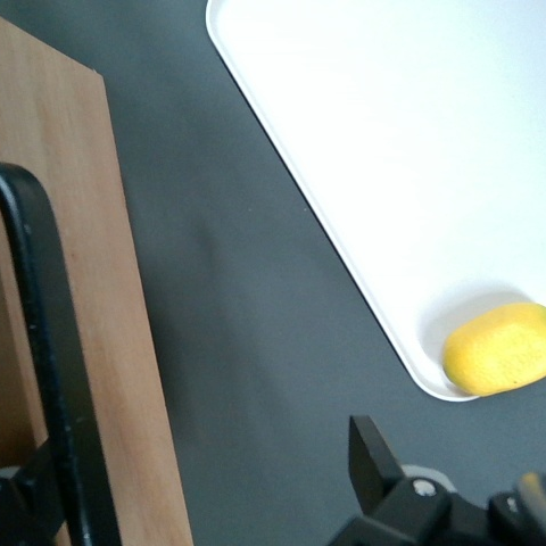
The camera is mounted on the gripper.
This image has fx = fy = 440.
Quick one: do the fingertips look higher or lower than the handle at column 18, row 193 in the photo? lower
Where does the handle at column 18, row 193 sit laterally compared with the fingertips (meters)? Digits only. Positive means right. -0.05
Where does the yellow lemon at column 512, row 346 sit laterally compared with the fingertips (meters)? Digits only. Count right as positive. 0.19
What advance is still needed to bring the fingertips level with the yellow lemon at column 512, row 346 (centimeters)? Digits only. 13
